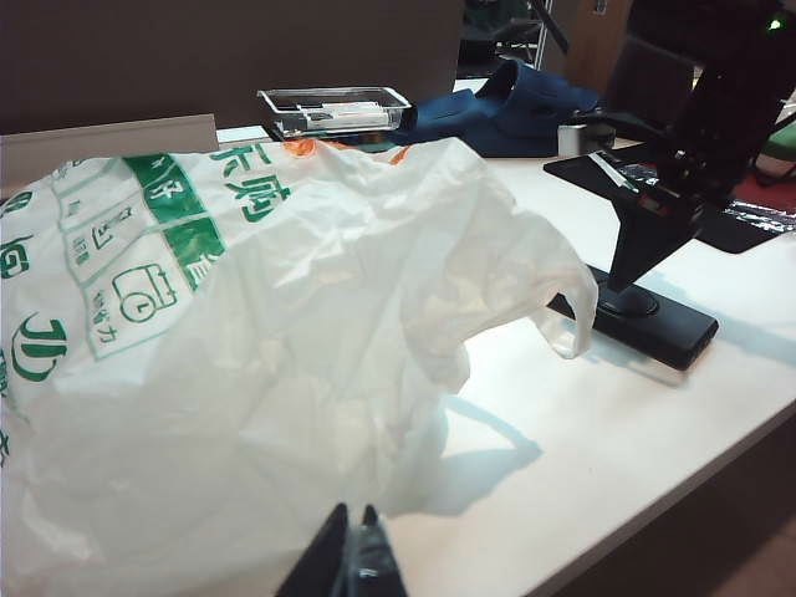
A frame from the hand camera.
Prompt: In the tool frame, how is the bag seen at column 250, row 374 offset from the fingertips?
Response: left by 53mm, down by 52mm, forward by 112mm

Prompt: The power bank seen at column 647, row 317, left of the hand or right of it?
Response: right

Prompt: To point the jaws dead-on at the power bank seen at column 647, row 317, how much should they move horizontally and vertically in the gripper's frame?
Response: right by 199mm, down by 156mm

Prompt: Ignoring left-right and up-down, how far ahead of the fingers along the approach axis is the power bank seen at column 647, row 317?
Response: roughly 332mm

